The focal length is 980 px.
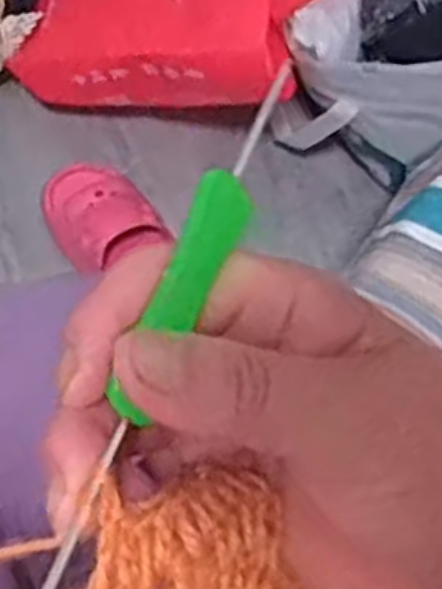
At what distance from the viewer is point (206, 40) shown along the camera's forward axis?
3.306 feet

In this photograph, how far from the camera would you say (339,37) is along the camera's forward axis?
99.8cm

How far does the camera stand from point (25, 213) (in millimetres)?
1127

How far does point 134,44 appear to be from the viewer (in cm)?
104.5

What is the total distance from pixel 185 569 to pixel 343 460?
41mm

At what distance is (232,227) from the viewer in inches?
9.37

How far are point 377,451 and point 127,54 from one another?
0.885 m

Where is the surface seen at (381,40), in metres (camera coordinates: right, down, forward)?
(0.164, -0.259, 0.994)

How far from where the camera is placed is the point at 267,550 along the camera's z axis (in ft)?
0.819

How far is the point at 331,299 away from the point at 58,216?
2.874ft

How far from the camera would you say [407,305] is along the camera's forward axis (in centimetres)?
58.0

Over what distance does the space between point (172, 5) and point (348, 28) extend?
18.8 cm

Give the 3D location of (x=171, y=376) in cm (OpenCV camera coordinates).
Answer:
(-1.0, 1.6, 20.4)

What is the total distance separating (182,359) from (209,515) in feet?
0.148

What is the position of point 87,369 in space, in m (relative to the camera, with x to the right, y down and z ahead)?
(-0.027, 0.015, 0.203)

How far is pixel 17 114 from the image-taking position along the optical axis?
120.2 cm

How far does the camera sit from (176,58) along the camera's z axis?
102.3cm
